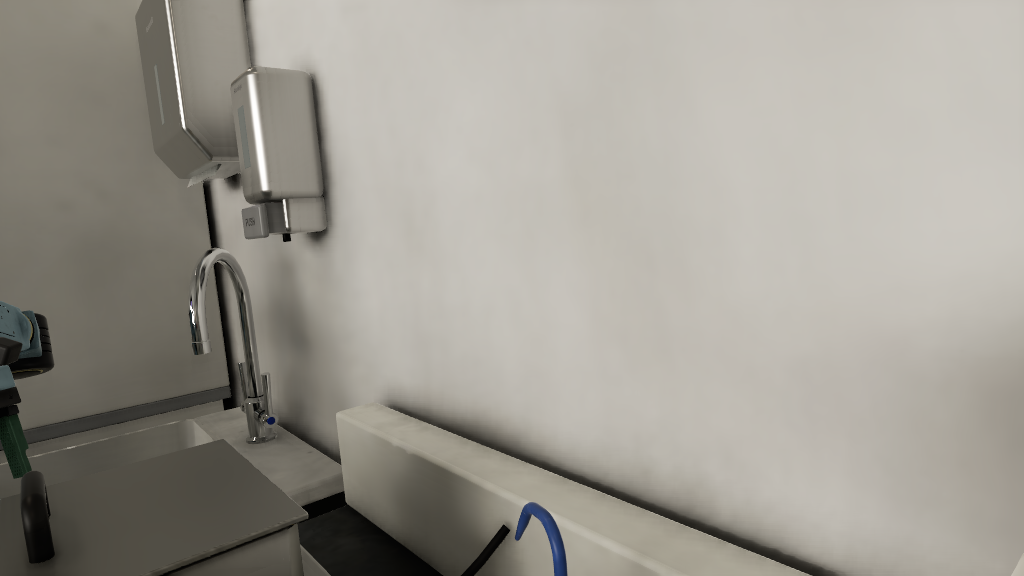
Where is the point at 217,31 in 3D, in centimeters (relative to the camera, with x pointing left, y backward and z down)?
(51.6, -103.0, -44.9)

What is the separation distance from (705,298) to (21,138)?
1.396m

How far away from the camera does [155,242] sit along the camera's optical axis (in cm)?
133.8

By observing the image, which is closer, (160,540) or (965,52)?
(965,52)

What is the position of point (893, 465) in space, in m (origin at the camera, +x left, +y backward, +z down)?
(-0.218, -0.336, 0.101)

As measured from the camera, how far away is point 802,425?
374mm

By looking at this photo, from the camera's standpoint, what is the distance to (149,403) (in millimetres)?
1342

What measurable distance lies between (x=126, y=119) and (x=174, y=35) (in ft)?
1.376

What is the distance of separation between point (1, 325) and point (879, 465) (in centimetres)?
98.5

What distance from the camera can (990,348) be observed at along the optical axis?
0.968 feet

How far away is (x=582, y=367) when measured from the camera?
519 mm

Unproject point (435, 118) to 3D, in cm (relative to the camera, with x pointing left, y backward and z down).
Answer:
(8.4, -64.5, -18.6)

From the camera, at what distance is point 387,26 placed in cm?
69.6

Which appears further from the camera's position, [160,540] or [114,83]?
[114,83]

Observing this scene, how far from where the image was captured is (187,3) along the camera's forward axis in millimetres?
999

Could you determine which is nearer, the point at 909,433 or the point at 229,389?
the point at 909,433

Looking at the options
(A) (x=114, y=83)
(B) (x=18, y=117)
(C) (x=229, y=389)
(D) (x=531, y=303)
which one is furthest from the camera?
(C) (x=229, y=389)

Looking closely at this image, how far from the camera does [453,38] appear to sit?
60.1 cm

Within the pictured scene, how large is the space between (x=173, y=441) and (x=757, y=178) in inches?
50.78

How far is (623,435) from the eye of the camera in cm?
49.2

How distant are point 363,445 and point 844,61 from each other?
0.628 m

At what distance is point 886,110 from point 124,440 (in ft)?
4.507

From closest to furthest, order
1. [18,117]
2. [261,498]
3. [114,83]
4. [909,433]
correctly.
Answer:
[909,433], [261,498], [18,117], [114,83]
